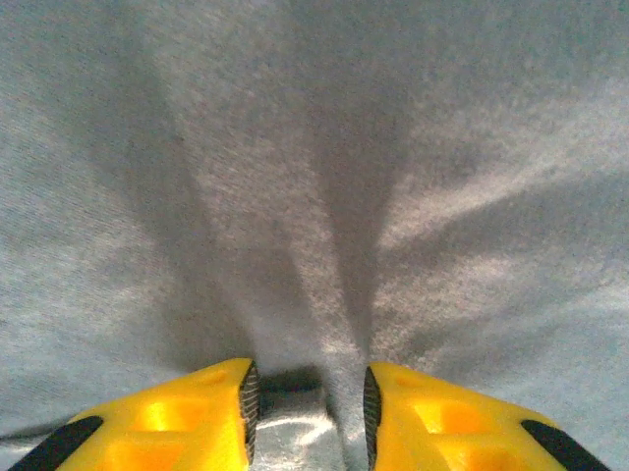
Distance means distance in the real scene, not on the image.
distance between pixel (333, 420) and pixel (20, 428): 0.09 metres
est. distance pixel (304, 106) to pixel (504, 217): 0.05 metres
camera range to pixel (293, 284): 0.09 metres
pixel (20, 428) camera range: 0.11 metres
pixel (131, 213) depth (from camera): 0.08 metres
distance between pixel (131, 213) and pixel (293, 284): 0.04 metres
